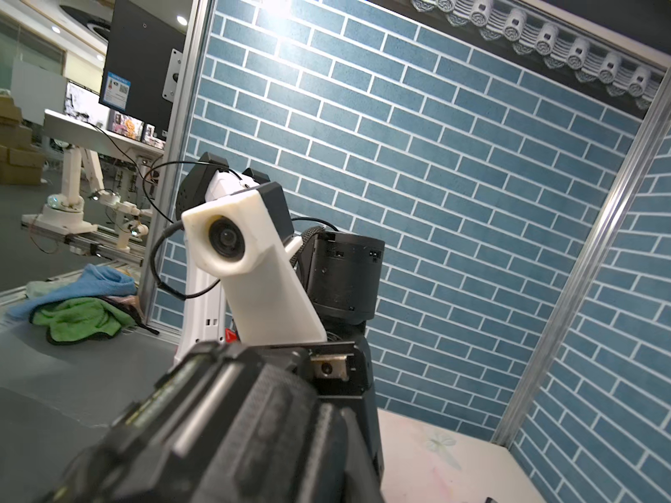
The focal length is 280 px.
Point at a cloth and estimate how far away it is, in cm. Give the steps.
Position in the image: (76, 318)
Endpoints: (79, 298), (86, 339)
Size in pixels = √((86 - 79)² + (339 - 298)²) = 42 px
Real size ≈ 8.3 cm
Depth = focal length × real size / size in pixels = 280 × 8.3 / 42 = 55.3 cm
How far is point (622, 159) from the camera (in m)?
0.666
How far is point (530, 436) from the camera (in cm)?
73.4
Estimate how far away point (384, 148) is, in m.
0.657
